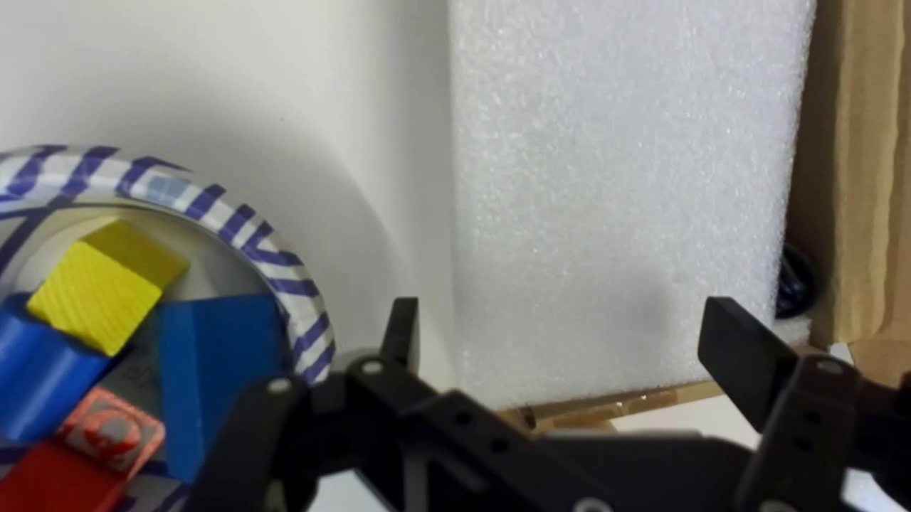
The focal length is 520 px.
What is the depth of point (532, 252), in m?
0.169
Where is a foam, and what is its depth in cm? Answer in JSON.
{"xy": [628, 98], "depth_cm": 16.0}
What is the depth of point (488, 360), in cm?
18.0
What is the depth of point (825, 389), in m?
0.108
